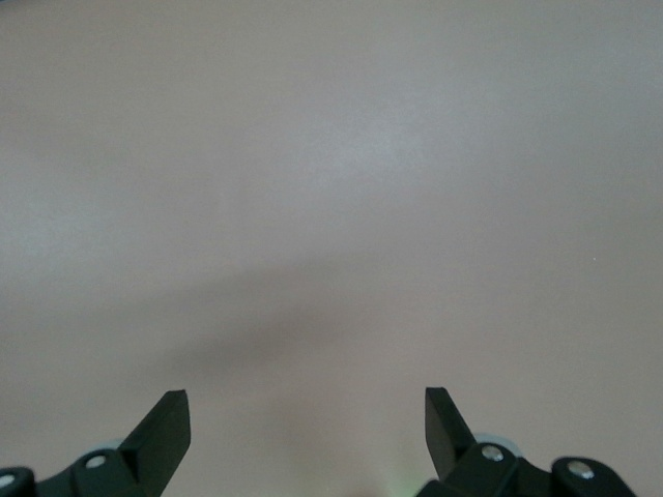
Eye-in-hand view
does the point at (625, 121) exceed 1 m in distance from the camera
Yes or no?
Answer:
no
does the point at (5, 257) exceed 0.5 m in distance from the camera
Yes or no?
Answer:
yes
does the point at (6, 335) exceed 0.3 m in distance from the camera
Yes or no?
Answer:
yes
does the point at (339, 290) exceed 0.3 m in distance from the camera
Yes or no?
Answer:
yes
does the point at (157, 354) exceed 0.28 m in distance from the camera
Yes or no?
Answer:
yes
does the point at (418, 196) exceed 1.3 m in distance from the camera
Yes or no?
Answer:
no
